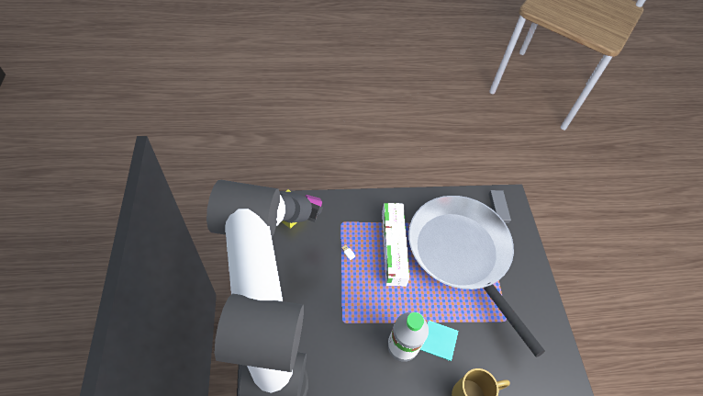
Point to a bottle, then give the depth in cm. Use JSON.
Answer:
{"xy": [407, 336], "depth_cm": 86.1}

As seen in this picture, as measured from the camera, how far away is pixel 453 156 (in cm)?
209.4

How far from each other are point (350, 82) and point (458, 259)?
4.721 ft

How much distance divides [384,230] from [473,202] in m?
0.227

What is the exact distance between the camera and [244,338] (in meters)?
0.597

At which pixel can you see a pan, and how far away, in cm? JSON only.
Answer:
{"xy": [467, 251], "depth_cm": 109.7}

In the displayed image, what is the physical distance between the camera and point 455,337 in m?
0.980

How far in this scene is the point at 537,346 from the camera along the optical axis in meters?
0.909

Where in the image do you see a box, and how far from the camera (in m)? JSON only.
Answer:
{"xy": [395, 245], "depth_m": 1.051}

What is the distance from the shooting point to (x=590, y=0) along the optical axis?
80.24 inches

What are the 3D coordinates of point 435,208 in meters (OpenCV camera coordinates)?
(0.201, 0.024, 1.133)

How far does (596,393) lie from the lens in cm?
155.8

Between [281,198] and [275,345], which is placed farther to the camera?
[281,198]

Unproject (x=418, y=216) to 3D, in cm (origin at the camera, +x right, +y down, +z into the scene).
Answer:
(15.5, 4.3, 110.3)

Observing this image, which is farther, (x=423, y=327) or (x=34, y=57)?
(x=34, y=57)

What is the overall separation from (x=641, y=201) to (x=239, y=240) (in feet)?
6.337

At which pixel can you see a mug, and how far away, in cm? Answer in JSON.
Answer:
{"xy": [476, 390], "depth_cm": 92.4}

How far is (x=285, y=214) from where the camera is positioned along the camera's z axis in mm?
871

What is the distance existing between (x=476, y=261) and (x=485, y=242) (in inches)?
2.29

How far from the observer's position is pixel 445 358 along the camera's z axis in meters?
0.956
